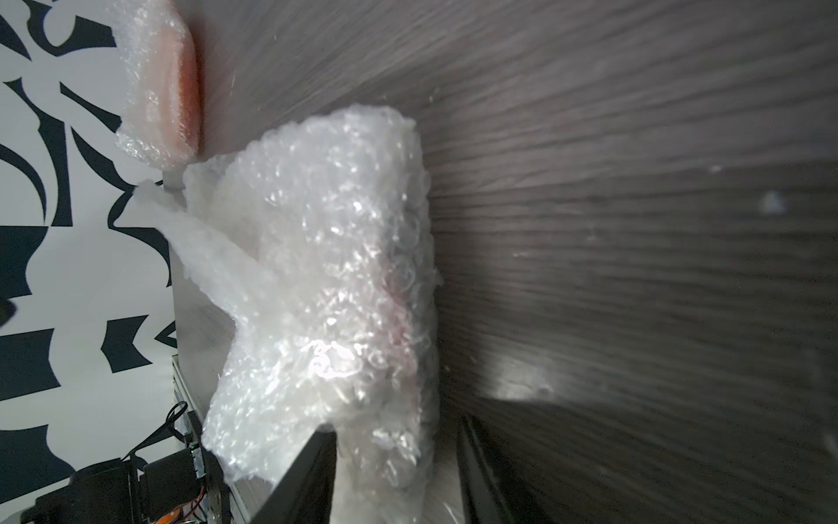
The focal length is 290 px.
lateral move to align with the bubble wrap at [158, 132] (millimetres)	250 left
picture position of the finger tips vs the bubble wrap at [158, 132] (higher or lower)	lower
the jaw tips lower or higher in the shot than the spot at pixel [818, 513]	higher
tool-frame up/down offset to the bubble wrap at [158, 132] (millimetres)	66 up
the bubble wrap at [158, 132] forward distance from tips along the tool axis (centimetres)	24.7
